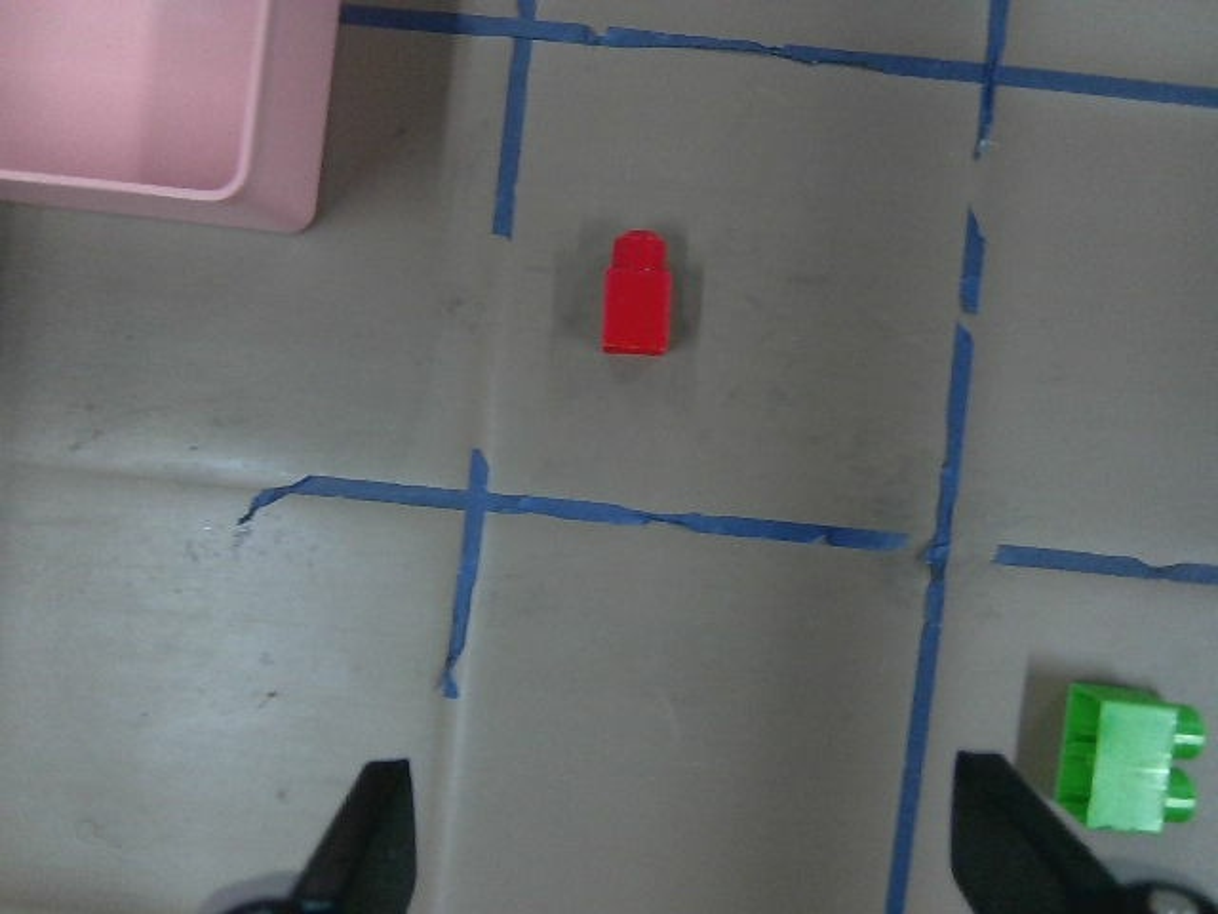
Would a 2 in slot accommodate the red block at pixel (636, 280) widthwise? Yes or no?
Yes.

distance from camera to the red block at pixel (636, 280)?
Approximately 16.4 in.

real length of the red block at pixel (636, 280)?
Approximately 2.3 in.

